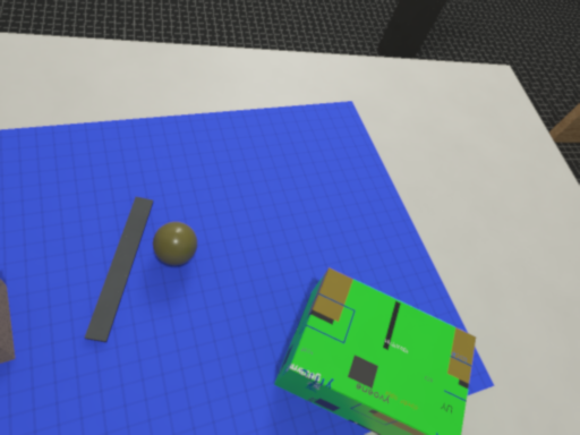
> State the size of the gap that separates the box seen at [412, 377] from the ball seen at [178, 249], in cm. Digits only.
11.3
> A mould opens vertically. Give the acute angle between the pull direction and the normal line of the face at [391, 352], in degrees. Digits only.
0
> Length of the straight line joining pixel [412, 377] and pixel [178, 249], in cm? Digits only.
21.9
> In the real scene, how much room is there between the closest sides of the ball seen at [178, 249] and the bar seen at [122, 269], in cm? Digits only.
1.7
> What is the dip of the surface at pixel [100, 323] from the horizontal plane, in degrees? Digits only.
0
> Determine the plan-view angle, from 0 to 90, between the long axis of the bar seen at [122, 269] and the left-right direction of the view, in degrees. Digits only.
84
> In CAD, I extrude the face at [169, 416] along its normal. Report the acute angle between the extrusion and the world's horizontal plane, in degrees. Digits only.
90
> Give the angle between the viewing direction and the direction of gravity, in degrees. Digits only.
34
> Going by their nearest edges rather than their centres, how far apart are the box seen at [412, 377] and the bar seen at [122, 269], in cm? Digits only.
14.3
